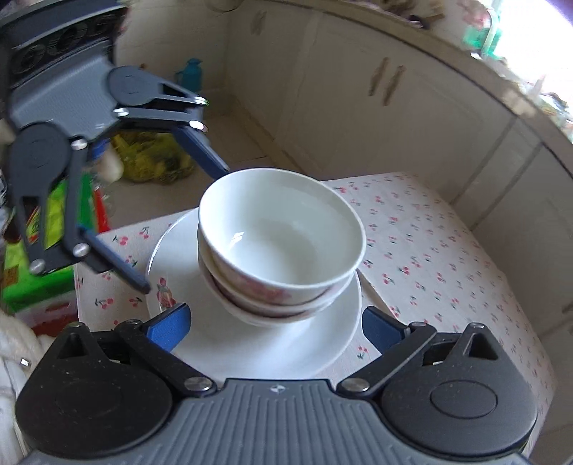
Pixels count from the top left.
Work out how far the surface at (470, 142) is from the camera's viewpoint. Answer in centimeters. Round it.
49 centimeters
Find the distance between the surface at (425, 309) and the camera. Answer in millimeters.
284 millimeters
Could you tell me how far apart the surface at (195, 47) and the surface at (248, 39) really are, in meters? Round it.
0.36 meters
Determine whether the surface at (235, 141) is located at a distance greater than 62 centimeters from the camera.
Yes
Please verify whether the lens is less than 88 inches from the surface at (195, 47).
Yes
